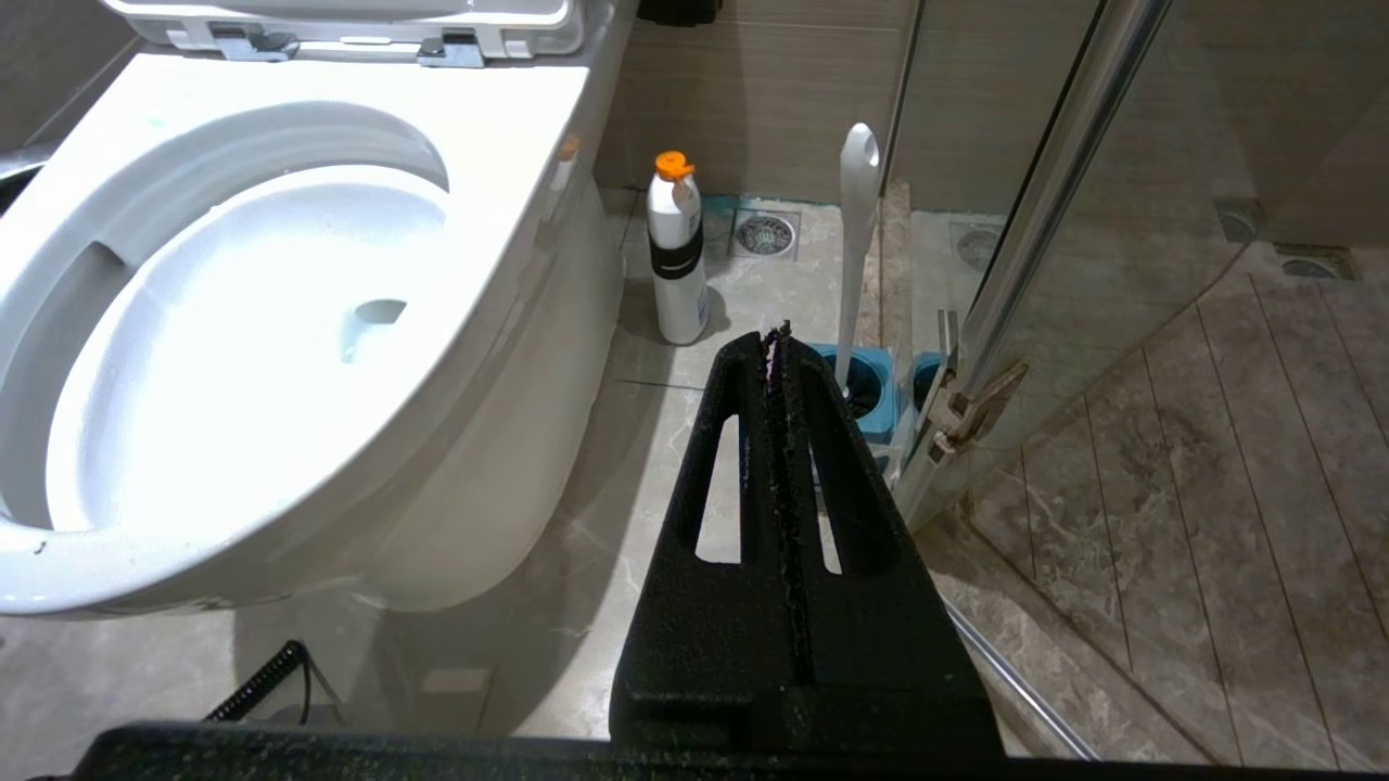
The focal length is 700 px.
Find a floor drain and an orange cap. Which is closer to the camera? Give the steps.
Floor drain: pixel (764, 234), depth ≈ 103.2 cm
Orange cap: pixel (673, 166), depth ≈ 70.7 cm
Compare the depths: 70.7 < 103.2
Closer: orange cap
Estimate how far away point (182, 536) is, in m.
0.361
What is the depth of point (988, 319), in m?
0.402
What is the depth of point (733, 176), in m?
1.050
